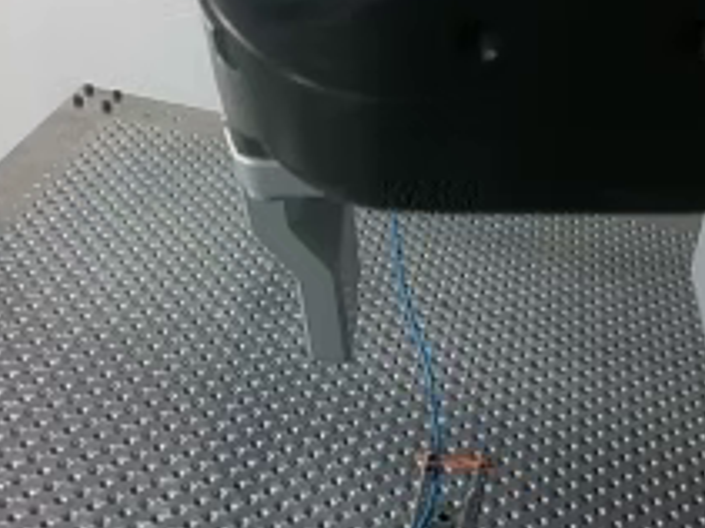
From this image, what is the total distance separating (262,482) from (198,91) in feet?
3.517

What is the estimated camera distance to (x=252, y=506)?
0.654m

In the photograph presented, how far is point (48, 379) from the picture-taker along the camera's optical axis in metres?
0.739

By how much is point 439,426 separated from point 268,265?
235mm

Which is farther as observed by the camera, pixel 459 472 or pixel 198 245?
pixel 198 245

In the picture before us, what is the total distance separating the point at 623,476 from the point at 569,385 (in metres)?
0.100

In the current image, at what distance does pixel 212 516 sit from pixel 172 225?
1.140 ft

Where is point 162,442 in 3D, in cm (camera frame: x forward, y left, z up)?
(69.6, 12.7, -12.0)

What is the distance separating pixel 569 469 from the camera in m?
0.708

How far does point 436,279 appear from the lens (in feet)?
2.942

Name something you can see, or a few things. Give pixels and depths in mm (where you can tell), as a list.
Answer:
- post (456, 466): 698 mm
- blue cable (422, 342)

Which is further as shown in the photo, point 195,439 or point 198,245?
point 198,245

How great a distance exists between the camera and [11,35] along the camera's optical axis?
5.414 ft

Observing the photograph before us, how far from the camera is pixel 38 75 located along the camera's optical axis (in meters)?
1.681

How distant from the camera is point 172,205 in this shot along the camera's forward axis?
3.120ft

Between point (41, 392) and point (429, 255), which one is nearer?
point (41, 392)

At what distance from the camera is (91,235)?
0.898 m

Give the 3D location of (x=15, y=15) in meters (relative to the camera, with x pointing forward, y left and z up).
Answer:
(1.628, 0.511, 0.379)
